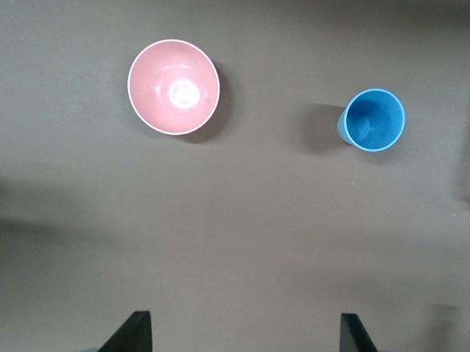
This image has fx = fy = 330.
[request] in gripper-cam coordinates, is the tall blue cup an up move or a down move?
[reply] Up.
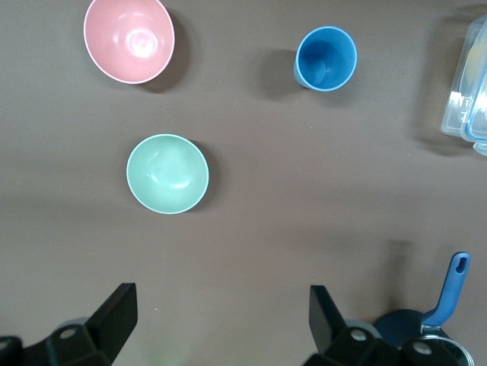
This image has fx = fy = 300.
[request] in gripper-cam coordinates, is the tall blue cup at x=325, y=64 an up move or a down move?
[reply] Up.
